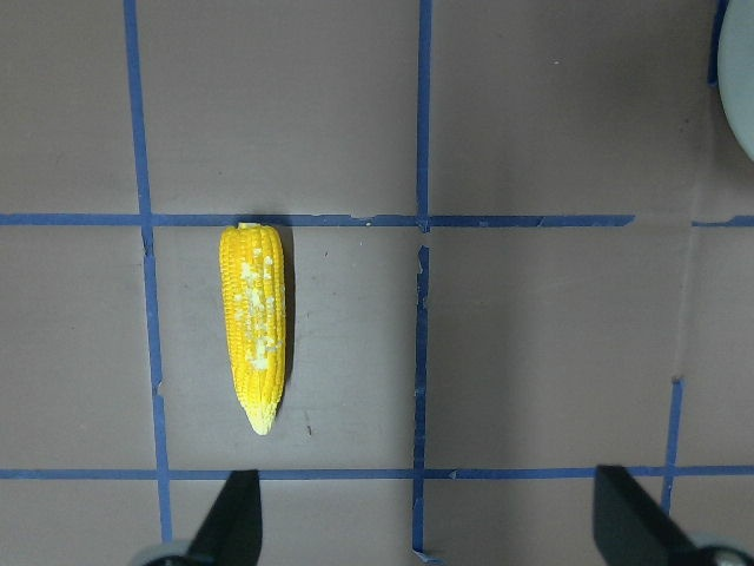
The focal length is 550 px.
A grasp on the corn requires a jaw opening of about 4.7 centimetres.
The real-world length of the corn comes to approximately 18.4 centimetres.
Relative to the camera, the corn sits at a depth of 42.9 centimetres.
